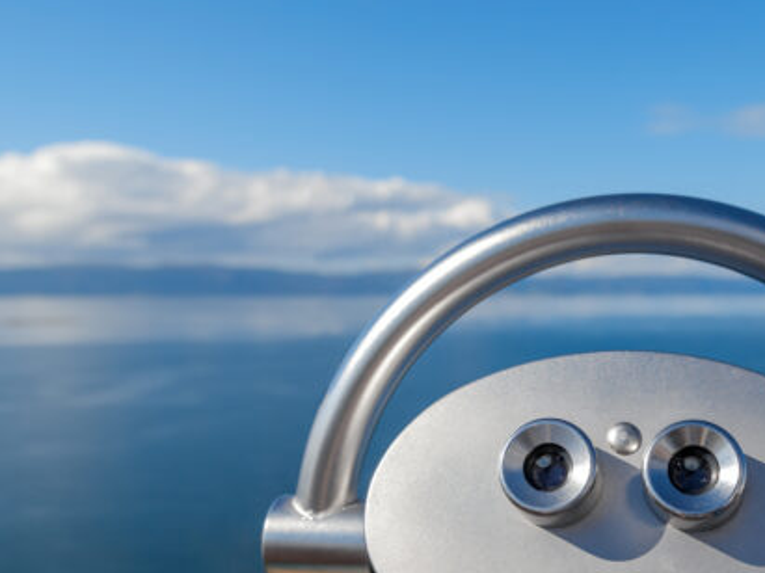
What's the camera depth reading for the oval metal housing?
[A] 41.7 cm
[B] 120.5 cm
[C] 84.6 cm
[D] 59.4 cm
A
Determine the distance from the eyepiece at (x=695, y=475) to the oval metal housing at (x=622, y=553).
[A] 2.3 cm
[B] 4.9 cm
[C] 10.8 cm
B
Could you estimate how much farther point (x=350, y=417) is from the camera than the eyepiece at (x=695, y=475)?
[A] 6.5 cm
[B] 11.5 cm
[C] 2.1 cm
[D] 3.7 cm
A
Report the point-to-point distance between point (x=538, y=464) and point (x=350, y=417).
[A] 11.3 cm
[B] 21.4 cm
A
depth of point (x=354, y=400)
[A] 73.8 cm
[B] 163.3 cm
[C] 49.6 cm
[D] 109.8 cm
C
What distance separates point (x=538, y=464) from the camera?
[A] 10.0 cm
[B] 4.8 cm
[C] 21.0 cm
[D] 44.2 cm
D
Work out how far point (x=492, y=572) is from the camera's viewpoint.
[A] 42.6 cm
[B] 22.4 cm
A
